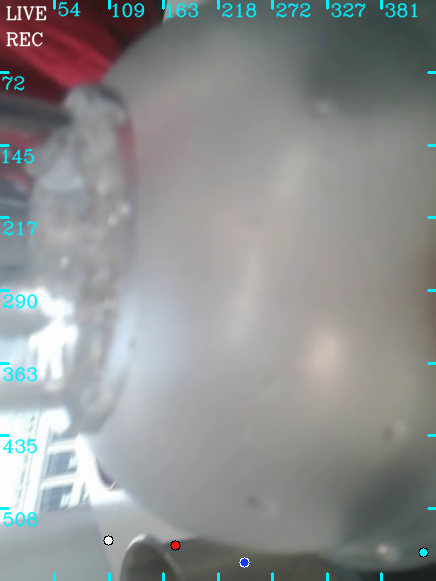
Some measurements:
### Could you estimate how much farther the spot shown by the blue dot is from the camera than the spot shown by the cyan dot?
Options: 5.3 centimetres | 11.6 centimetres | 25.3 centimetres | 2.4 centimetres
11.6 centimetres

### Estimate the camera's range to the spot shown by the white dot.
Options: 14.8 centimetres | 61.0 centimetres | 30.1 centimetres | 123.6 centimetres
61.0 centimetres

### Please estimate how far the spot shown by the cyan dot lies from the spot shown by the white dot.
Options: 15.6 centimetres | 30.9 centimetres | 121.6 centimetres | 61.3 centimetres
61.3 centimetres

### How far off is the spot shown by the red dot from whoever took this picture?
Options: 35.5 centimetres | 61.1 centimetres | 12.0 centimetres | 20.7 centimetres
20.7 centimetres

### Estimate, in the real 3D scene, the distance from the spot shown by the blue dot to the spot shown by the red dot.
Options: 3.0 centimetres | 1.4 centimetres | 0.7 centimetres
3.0 centimetres

